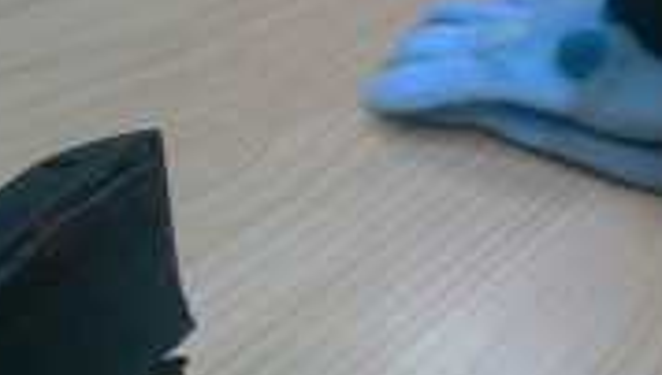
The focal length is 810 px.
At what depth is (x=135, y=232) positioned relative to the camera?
0.262 feet

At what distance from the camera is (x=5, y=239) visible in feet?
0.228

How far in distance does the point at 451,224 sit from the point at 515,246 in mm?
17

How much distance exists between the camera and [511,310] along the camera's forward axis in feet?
0.555

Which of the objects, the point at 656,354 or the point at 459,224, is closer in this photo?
the point at 656,354

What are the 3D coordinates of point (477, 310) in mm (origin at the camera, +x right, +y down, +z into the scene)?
(31, 26, 170)

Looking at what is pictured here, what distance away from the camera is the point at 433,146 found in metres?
0.217

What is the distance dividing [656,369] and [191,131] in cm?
14.1

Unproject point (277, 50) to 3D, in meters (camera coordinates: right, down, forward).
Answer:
(-0.016, -0.045, 0.267)

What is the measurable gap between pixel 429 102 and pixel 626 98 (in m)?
0.054

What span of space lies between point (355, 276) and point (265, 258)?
0.071 feet

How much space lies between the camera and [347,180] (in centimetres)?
21.0

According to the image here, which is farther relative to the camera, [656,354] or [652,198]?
[652,198]

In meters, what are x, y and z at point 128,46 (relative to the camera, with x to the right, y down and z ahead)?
(-0.064, -0.047, 0.278)

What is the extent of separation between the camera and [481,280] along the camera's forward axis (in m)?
0.177

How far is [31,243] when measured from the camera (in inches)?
2.77

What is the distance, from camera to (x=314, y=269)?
0.186m

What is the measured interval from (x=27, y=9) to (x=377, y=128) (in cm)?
15.2

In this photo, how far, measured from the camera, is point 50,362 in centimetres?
7.2

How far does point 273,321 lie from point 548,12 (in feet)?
0.359
